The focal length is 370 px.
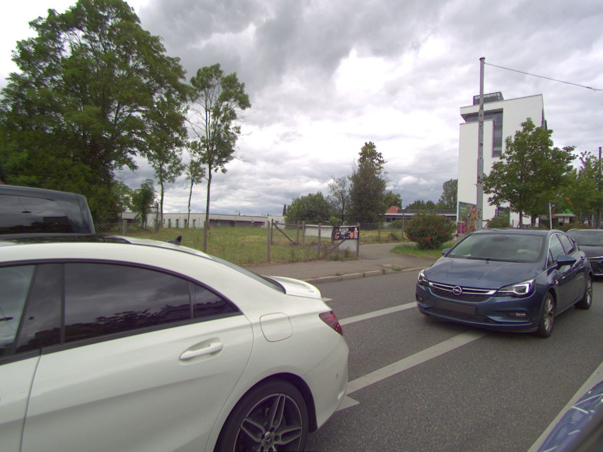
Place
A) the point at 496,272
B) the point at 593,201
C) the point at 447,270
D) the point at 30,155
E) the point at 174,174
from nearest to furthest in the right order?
the point at 496,272 < the point at 447,270 < the point at 30,155 < the point at 174,174 < the point at 593,201

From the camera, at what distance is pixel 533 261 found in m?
5.43

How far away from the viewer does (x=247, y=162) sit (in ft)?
111

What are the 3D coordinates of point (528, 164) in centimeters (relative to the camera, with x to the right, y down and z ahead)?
(1623, -425, 2752)

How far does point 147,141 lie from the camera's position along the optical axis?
890 inches

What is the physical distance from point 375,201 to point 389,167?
9554 millimetres

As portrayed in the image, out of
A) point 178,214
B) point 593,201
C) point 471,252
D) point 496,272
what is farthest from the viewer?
point 178,214

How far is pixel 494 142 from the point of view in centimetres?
7261

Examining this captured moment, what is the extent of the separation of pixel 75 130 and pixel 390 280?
792 inches

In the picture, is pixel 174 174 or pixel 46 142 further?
pixel 174 174

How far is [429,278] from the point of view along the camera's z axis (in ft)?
19.2

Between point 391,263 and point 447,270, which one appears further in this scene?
point 391,263

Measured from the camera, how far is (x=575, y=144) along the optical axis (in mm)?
26466

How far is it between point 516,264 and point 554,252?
912 mm

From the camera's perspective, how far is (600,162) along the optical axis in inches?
1791

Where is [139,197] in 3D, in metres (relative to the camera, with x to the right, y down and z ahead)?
(-11.57, -1.93, 26.20)

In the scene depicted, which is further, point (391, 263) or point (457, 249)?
point (391, 263)

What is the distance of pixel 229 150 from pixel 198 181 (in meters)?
10.7

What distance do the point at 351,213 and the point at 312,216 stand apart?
696 cm

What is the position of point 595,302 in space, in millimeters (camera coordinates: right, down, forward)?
(5633, 1416, 7473)

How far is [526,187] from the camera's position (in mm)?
26239

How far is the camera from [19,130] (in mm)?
20619

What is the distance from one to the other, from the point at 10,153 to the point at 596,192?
54835 mm
